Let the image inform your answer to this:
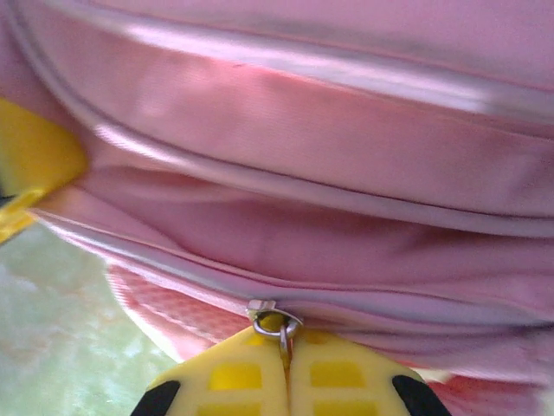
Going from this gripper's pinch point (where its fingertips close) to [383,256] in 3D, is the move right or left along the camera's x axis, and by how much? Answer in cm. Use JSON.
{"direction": "right", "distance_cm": 3.0}

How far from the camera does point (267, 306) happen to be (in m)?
0.09

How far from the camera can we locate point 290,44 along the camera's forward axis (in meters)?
0.10

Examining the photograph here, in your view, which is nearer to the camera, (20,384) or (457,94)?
(457,94)

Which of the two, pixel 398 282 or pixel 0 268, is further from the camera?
pixel 0 268

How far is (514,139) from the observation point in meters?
0.09

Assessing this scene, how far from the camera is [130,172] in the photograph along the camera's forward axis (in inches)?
4.85

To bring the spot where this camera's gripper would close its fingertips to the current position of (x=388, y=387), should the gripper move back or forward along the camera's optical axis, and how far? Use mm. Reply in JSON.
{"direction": "back", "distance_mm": 34}

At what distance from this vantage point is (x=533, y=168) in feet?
0.30

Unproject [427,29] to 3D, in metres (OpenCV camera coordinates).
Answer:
(0.042, -0.051, 0.095)

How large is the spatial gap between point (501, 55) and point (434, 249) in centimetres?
5.7

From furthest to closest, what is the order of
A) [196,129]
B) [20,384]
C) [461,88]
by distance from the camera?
[20,384], [196,129], [461,88]

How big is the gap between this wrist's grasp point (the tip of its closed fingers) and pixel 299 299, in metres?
0.01

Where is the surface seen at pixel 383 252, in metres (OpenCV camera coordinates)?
(0.032, 0.014, 0.104)

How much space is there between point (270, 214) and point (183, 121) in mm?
43

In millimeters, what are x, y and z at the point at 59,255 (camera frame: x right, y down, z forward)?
(-130, 27, 197)

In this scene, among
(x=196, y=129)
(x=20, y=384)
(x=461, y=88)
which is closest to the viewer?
(x=461, y=88)

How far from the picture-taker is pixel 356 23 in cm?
9.8

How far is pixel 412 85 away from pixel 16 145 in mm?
120

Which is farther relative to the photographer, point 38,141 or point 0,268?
point 0,268

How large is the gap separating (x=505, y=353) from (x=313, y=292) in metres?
0.06

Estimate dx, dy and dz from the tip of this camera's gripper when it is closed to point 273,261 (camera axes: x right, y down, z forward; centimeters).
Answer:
(-0.4, -1.9, 1.8)

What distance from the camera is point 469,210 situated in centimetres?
9.8

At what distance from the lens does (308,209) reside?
11.1 centimetres

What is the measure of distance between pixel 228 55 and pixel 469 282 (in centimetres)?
10.1

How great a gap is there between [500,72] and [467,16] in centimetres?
1.9

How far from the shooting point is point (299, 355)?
2.84 inches
